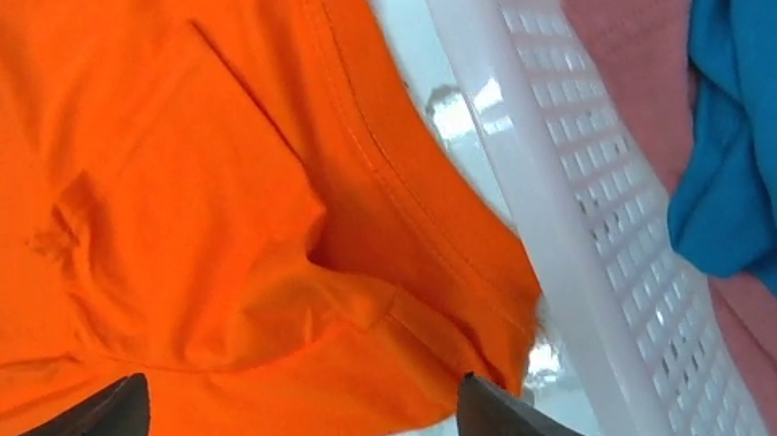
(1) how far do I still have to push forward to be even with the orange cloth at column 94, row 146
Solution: 18.8 centimetres
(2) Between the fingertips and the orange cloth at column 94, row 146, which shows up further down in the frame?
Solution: the fingertips
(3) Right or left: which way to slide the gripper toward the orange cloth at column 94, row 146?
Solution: left
